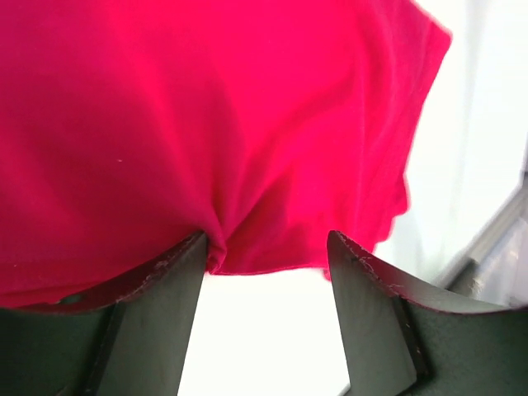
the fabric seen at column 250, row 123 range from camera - 14.4cm
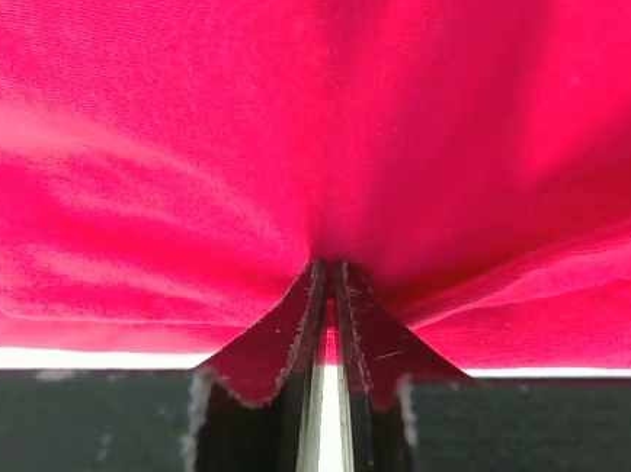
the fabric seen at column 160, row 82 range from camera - 12.7cm
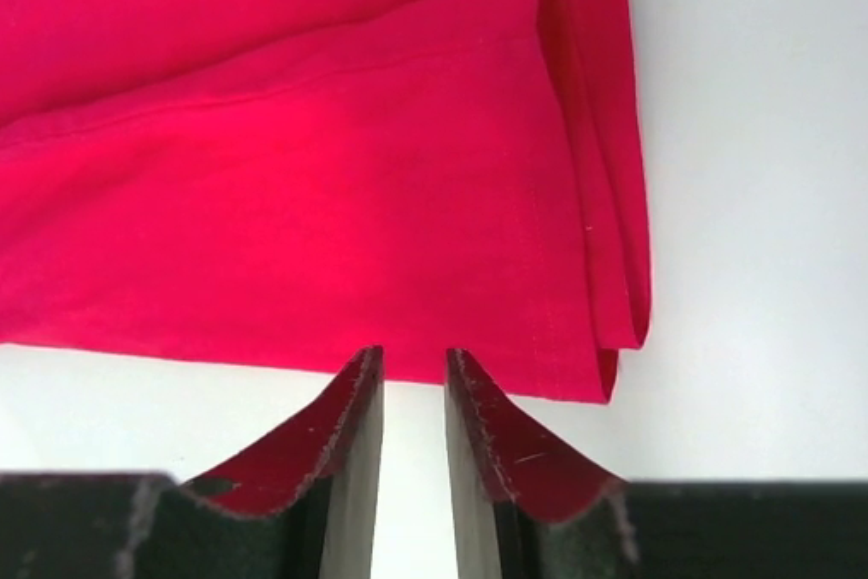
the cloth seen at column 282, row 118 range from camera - 23.4cm
